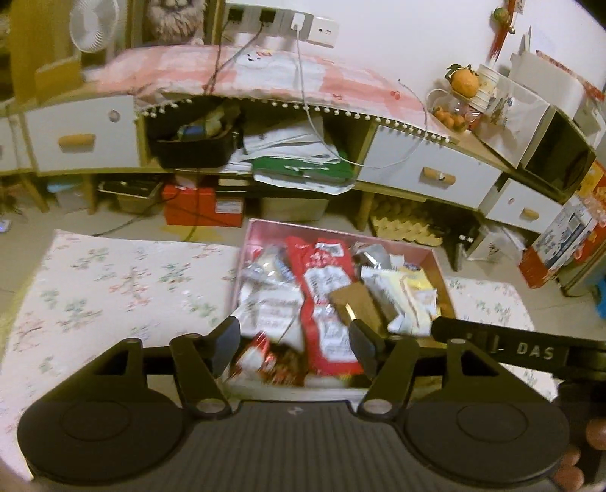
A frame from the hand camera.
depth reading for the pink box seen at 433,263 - 35.0 centimeters.
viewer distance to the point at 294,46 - 64.6 centimeters.
